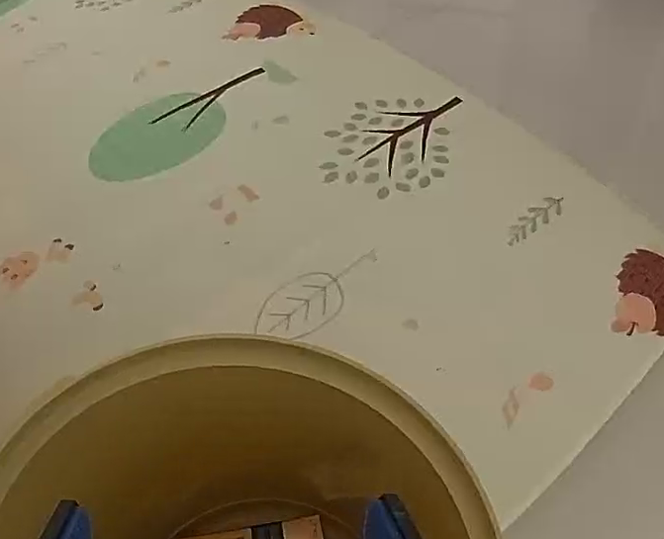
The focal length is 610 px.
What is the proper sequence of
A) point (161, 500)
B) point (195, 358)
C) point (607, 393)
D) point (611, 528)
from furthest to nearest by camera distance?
point (607, 393) > point (611, 528) > point (161, 500) > point (195, 358)

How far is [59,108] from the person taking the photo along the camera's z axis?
899mm

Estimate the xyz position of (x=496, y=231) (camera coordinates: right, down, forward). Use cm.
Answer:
(20.0, -4.9, 72.1)

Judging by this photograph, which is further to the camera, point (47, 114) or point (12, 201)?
point (47, 114)

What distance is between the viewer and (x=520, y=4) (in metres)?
1.086

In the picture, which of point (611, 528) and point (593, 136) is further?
point (593, 136)

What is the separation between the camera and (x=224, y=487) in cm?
45.7

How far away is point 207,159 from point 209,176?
3.4 centimetres

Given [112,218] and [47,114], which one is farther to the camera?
[47,114]

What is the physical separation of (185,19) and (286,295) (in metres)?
0.660

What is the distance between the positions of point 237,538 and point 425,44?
82.6 centimetres

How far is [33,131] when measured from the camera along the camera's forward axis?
0.868 meters

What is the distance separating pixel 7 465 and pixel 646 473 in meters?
0.584

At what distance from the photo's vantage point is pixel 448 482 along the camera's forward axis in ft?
0.927

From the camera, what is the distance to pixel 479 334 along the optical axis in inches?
25.03

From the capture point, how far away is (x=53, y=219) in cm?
74.9

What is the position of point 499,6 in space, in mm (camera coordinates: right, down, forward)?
(337, -512, 1074)

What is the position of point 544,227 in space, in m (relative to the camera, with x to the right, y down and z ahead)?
(0.266, -0.057, 0.726)

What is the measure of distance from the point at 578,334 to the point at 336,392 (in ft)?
1.379

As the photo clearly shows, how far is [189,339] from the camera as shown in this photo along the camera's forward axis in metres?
0.324

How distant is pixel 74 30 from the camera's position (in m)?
1.064

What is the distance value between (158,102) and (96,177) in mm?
172

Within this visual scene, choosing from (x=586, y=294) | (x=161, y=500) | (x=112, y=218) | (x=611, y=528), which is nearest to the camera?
(x=161, y=500)
